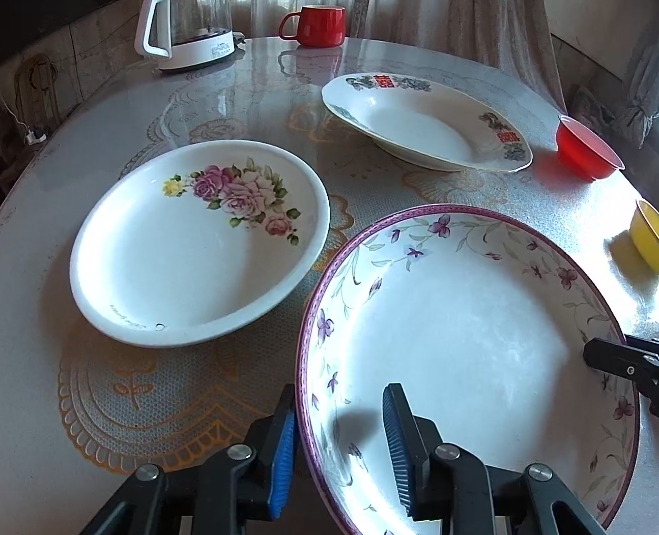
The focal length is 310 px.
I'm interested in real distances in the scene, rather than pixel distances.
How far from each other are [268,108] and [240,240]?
0.638 ft

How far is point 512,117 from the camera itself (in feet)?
1.249

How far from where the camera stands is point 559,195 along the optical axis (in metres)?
0.264

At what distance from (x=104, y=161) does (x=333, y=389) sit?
299 millimetres

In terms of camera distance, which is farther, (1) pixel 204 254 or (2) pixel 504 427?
(1) pixel 204 254

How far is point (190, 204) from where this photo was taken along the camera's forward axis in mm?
191

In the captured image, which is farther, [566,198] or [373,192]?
[566,198]

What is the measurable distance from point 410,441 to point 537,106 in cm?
68.8

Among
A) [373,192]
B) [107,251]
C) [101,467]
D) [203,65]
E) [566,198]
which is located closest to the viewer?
[101,467]

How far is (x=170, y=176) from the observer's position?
196 millimetres

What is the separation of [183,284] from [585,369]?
24.4 cm

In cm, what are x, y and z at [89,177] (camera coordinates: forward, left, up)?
(22.2, 22.4, 9.3)

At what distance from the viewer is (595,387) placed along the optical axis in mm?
130

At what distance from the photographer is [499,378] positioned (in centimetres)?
13.5

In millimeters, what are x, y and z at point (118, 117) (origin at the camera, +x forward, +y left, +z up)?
(300, 267, 202)

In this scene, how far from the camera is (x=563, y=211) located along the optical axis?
0.808 ft

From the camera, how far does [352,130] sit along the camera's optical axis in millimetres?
274

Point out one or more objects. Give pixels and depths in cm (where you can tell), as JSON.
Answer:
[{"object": "red-and-green patterned plate", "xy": [425, 122], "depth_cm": 29.5}, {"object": "glass kettle", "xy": [187, 30]}, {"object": "yellow bowl", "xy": [657, 244]}, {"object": "red bowl", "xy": [586, 153], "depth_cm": 26.8}, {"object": "red mug", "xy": [316, 25]}, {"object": "rose-patterned plate", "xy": [191, 249], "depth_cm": 17.0}]
